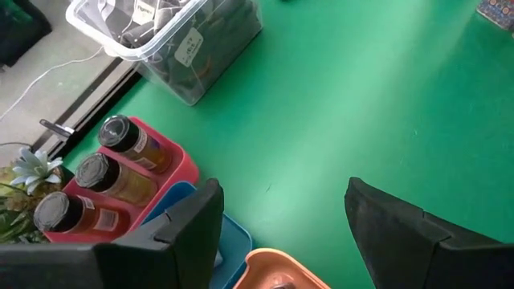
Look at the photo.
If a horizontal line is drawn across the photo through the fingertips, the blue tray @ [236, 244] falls below it.
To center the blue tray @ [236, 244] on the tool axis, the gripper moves 0.041 m to the left and 0.179 m down.
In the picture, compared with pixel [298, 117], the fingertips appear lower.
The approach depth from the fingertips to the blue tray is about 0.178 m.
